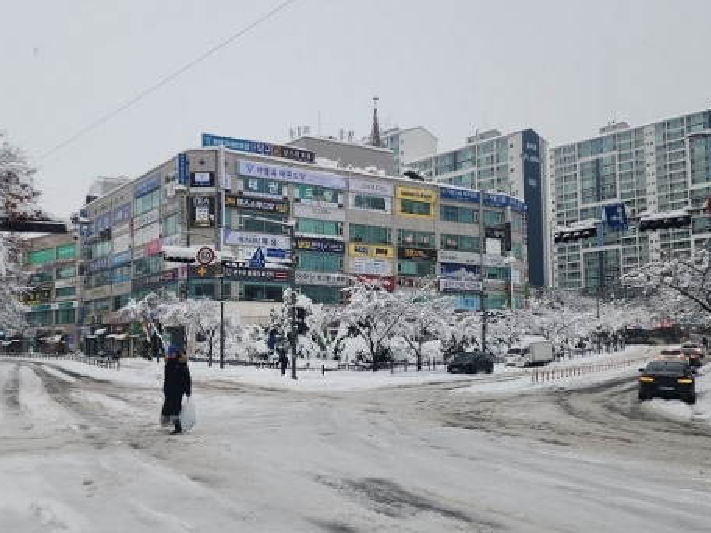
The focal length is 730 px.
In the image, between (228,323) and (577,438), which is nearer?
(577,438)

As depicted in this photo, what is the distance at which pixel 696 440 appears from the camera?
1441cm

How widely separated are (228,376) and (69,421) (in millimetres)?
24275

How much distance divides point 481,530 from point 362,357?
4067 centimetres

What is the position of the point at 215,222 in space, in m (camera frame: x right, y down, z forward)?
(-13.66, -4.35, 71.23)

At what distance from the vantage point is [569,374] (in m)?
41.9

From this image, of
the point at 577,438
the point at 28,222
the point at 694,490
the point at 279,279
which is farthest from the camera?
the point at 279,279

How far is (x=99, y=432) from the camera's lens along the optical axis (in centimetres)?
1399

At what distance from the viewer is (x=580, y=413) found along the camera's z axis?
66.8ft

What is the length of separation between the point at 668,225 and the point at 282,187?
5903 centimetres

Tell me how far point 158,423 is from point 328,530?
984cm

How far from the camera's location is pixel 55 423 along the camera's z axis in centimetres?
1576

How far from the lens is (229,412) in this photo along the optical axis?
1880cm

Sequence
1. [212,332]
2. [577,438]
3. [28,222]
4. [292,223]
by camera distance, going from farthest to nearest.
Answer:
[212,332] → [292,223] → [28,222] → [577,438]

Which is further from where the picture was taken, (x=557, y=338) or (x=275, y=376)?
(x=557, y=338)

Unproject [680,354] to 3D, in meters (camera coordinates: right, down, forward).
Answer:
(19.32, 5.23, 43.31)

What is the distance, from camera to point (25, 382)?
110 ft

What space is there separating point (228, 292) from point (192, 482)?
211 feet

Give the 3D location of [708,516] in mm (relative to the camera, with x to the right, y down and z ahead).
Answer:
(3493, 2475, 7214)

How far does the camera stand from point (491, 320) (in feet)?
213

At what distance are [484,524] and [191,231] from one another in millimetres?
67465

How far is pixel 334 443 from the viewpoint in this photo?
12818mm

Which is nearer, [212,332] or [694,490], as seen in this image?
[694,490]
